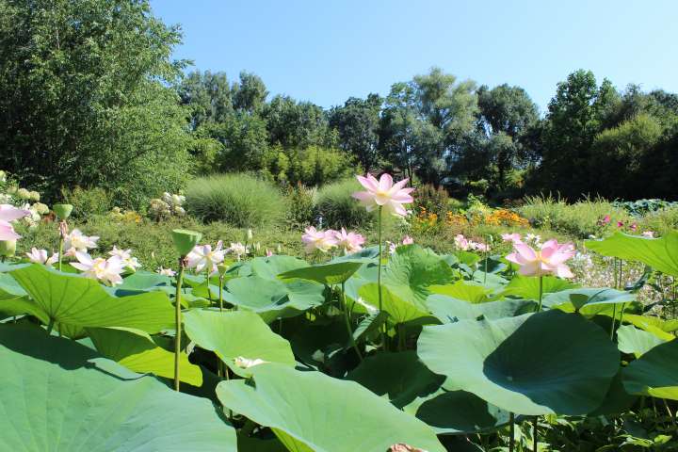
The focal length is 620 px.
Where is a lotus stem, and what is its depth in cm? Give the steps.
Pixel: (178, 321)
Endpoints: (175, 390), (180, 257)
Apparent span = √((180 − 175)² + (390 − 257)²) = 133 px
Physical span ≈ 28.4 cm
Depth = focal length × physical span ÷ apparent span = 620 × 28.4 ÷ 133 = 132.4 cm
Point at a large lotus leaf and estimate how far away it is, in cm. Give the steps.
Pixel: (524, 362)
Endpoints: (417, 348), (617, 369)
Apparent span = √((617 − 417)² + (369 − 348)²) = 201 px
Physical span ≈ 52.6 cm
Depth = focal length × physical span ÷ apparent span = 620 × 52.6 ÷ 201 = 162.2 cm
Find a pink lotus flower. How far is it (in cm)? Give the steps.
Pixel: (542, 259)
Endpoints: (507, 258), (572, 256)
Apparent span = √((572 − 507)² + (258 − 256)²) = 65 px
Physical span ≈ 19.9 cm
Depth = focal length × physical span ÷ apparent span = 620 × 19.9 ÷ 65 = 189.8 cm
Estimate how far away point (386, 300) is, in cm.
196.0
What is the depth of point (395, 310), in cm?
196.8
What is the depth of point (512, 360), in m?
1.684
